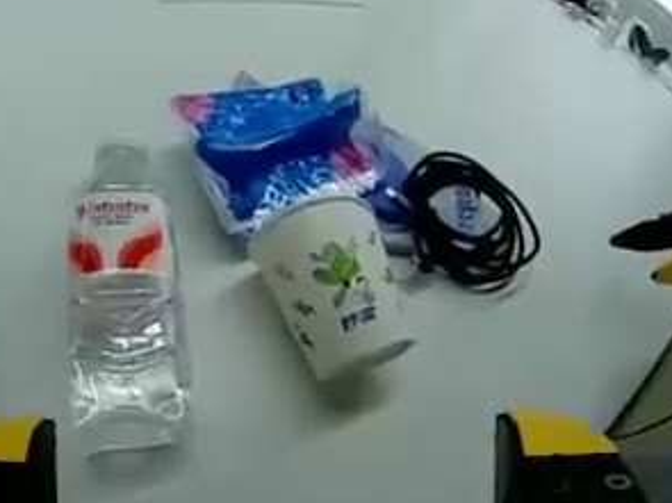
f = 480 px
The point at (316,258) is 5.5 cm above the tabletop.
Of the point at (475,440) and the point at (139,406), the point at (139,406) is higher.
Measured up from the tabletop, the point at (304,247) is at 5.4 cm.
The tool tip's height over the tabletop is 10.6 cm.
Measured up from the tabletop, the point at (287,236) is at 5.2 cm.
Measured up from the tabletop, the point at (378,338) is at 5.1 cm.
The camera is 22.9 cm above the tabletop.
